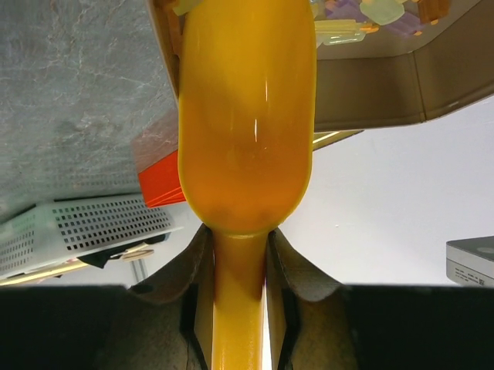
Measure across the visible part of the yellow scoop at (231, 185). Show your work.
Real span ~ 4.6 cm
Edge pixels: (181, 185), (306, 185)
Apparent span = 306 - 181 = 125 px
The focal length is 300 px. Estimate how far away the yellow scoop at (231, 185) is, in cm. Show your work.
Depth = focal length * real span / apparent span = 300 * 4.6 / 125 = 11.0 cm
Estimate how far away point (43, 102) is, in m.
0.212
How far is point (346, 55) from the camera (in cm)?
20.7
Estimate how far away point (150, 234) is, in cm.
63.2
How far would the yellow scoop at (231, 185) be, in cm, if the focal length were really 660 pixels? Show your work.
Depth = focal length * real span / apparent span = 660 * 4.6 / 125 = 24.3 cm
